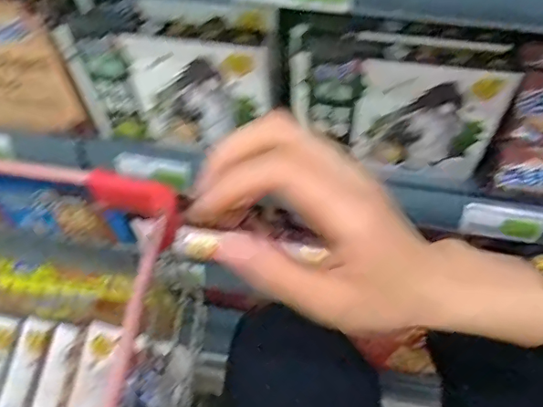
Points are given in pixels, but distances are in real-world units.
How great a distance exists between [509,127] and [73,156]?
0.451 metres

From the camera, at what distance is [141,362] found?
57.5 centimetres

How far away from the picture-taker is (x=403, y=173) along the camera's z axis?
533mm

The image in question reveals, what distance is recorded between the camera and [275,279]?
0.235 m

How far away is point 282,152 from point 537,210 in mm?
395

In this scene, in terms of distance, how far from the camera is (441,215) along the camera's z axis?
1.805 ft

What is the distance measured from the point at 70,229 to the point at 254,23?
0.428 m

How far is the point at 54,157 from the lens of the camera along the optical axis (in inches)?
22.96

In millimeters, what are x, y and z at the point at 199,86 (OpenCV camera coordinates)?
(-65, -106, 481)

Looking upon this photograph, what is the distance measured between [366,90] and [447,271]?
0.774 feet

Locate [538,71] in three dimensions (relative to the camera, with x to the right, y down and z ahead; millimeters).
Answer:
(244, -119, 469)

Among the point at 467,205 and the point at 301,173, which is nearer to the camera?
the point at 301,173

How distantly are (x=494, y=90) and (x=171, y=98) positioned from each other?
11.48 inches

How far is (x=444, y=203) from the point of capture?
54.0 cm

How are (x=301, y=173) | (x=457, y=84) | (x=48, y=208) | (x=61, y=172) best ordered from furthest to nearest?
(x=48, y=208) → (x=61, y=172) → (x=457, y=84) → (x=301, y=173)

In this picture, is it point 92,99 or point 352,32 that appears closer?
point 352,32

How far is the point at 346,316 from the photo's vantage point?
0.788ft

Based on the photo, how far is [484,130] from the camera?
18.41 inches

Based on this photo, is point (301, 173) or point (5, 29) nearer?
point (301, 173)

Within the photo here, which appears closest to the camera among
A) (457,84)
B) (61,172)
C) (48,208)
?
(457,84)

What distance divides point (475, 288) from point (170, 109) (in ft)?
1.161

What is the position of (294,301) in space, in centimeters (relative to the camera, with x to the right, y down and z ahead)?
(1.1, 4.6, 23.8)

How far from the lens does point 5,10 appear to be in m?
0.456
